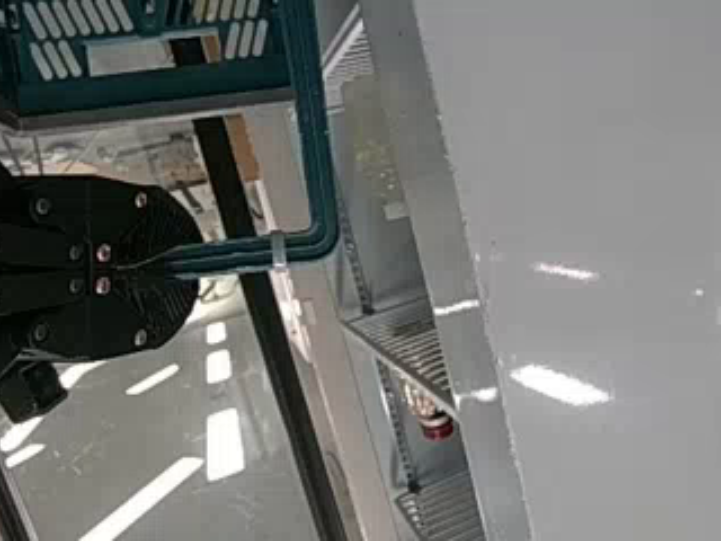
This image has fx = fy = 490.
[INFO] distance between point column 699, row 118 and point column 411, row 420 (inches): 24.0
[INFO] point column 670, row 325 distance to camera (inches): 7.7
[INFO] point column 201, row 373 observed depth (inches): 34.1
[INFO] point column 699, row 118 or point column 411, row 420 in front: point column 699, row 118
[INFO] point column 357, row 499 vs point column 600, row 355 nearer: point column 600, row 355
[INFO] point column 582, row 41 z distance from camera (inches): 6.9
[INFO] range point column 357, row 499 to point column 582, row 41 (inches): 33.3
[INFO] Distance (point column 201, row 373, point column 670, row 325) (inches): 31.6
